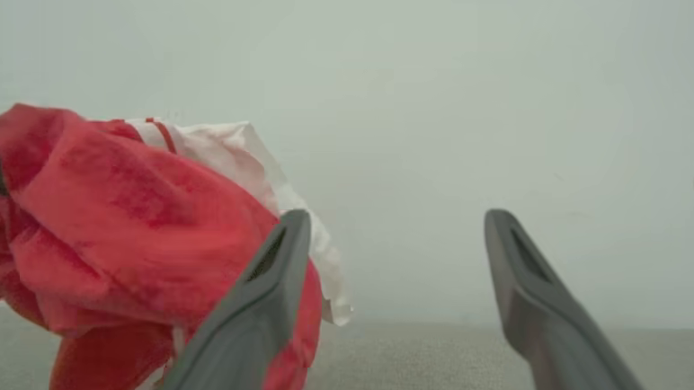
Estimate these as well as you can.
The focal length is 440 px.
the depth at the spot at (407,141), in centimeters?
57.9 centimeters

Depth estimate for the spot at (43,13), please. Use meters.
0.645 meters

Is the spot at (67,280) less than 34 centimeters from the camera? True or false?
true

